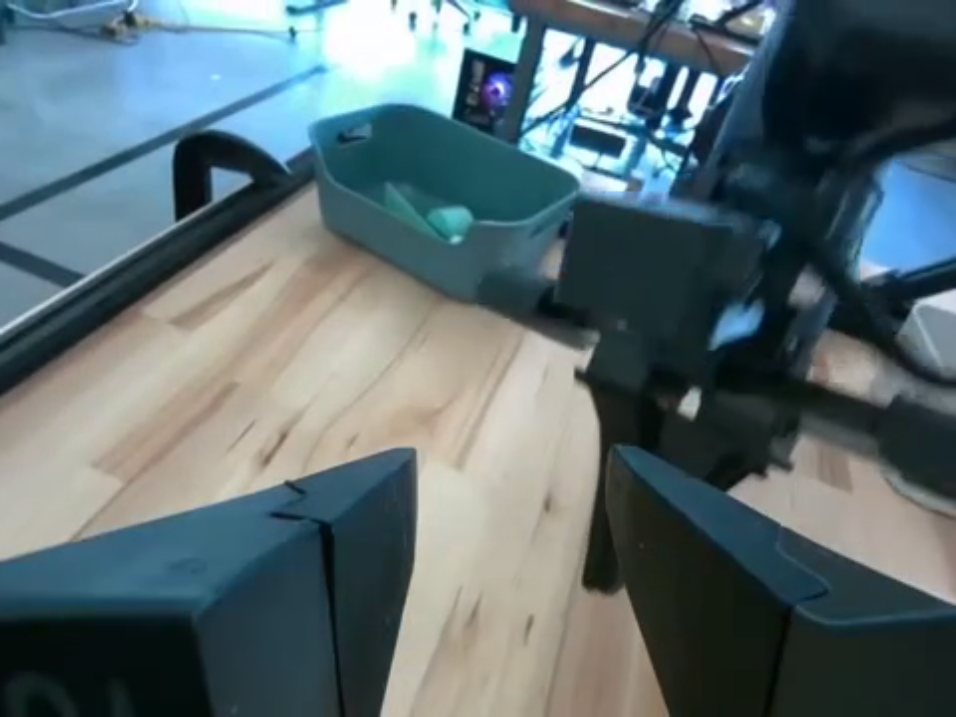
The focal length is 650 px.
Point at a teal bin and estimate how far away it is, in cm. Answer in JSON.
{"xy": [439, 198], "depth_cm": 61.9}
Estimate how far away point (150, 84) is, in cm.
279.7
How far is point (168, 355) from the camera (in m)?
0.402
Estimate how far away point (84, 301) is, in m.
0.402
